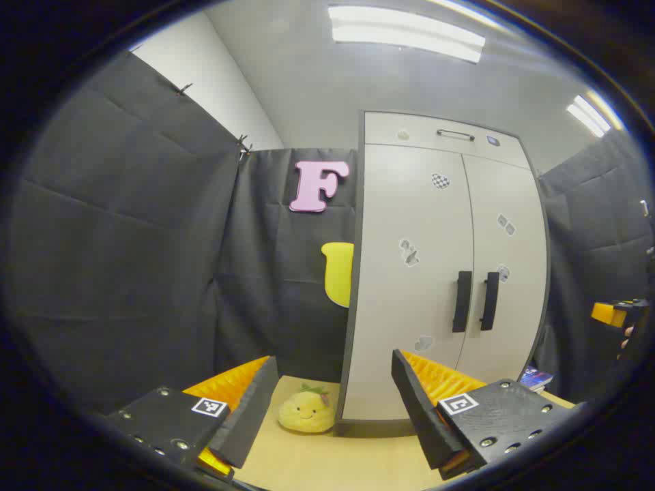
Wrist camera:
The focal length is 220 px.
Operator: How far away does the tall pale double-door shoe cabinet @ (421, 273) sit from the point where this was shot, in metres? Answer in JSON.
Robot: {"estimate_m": 0.472}
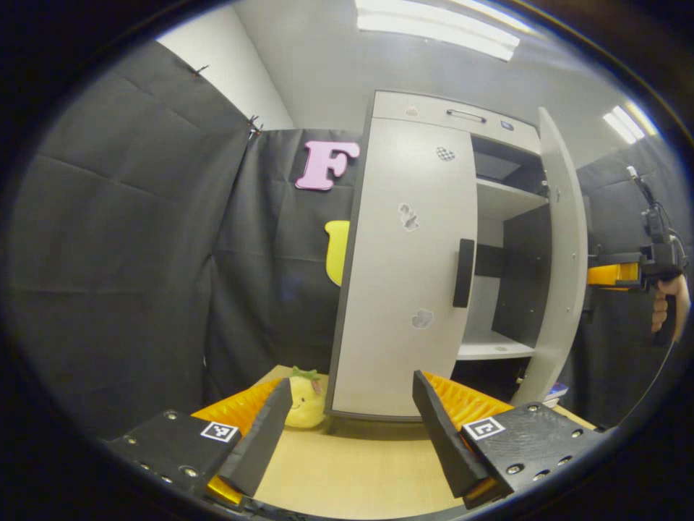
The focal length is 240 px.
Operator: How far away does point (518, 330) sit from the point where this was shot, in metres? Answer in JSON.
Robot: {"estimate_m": 0.535}
